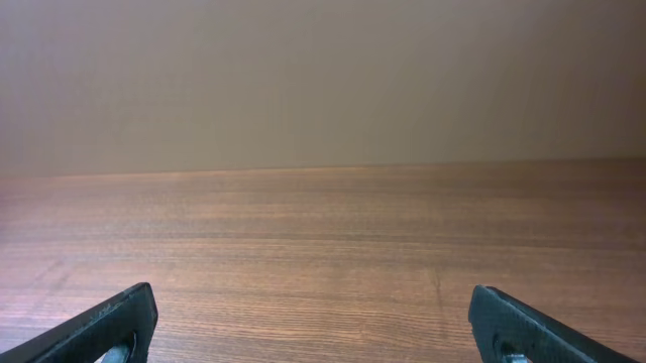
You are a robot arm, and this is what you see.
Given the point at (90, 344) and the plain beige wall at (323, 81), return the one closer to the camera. point at (90, 344)
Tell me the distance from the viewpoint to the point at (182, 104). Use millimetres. 608
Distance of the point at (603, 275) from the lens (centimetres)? 33.1
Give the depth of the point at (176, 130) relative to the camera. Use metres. 0.636
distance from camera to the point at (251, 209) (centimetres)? 51.3
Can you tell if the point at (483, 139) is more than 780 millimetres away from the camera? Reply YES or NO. NO
